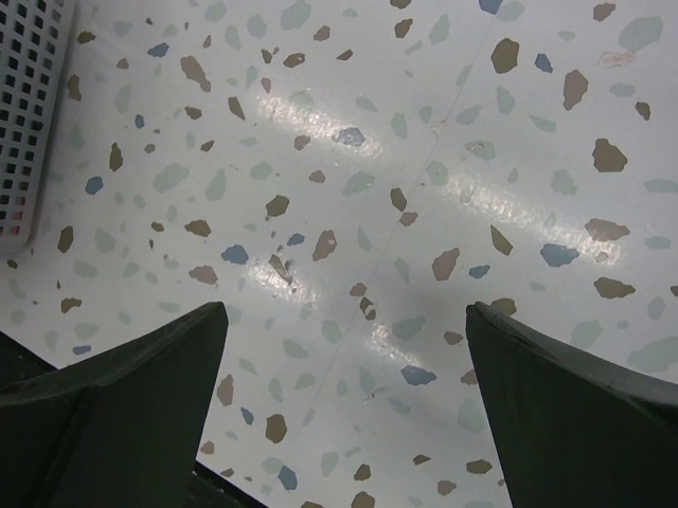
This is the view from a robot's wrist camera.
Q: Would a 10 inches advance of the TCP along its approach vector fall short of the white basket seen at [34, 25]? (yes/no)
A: No.
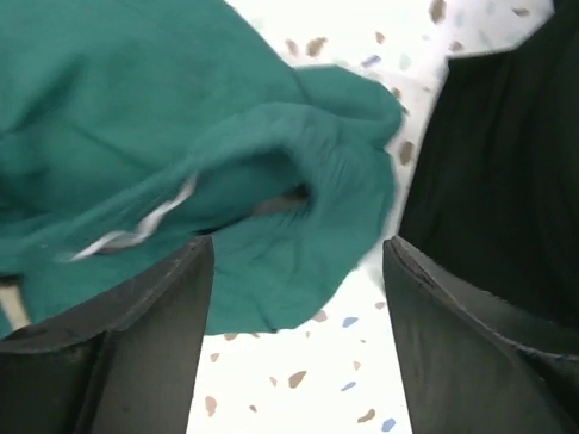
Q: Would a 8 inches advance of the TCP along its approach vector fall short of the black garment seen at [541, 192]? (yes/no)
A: No.
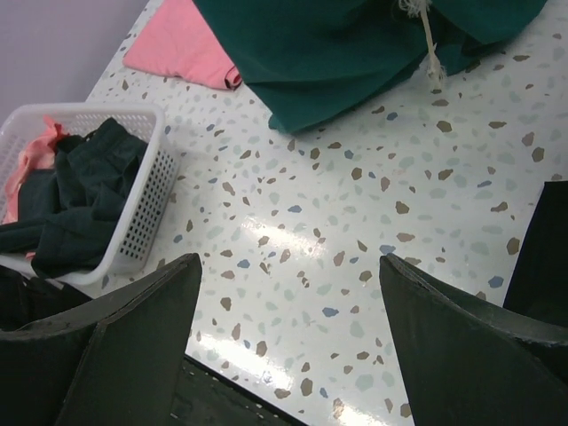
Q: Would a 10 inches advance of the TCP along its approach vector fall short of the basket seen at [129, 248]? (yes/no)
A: No.
